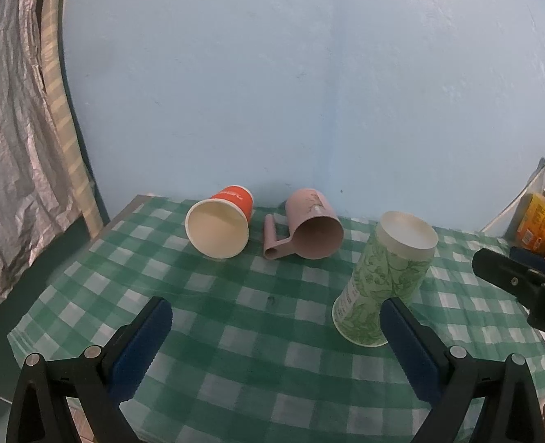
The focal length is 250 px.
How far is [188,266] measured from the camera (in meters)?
0.32

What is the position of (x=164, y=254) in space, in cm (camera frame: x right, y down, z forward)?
(-15.5, 4.7, 33.6)

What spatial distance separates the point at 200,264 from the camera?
32.7cm

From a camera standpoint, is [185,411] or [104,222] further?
[104,222]

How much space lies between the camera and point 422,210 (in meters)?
0.43

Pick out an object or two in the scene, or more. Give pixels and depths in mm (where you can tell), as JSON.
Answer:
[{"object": "blue wall", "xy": [296, 72], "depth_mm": 336}, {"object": "green patterned paper cup", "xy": [384, 281], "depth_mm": 196}, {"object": "green checked tablecloth", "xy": [260, 342], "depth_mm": 237}, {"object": "orange paper cup", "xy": [221, 227], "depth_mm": 334}, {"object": "pink handled mug", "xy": [312, 225]}]

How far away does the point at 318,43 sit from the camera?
12.04 inches

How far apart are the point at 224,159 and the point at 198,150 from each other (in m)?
0.05

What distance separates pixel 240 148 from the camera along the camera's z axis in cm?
41.4

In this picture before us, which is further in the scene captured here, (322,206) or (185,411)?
(322,206)

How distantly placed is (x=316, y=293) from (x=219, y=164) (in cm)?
27.5

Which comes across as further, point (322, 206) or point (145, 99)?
point (145, 99)

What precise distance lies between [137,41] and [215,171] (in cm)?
29.6

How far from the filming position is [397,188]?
16.51 inches

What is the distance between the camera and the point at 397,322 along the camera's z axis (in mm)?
86

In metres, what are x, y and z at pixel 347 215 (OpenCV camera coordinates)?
(0.142, -0.011, 0.459)

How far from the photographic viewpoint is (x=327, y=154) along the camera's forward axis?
0.40 meters

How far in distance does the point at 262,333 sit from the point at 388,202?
333 mm
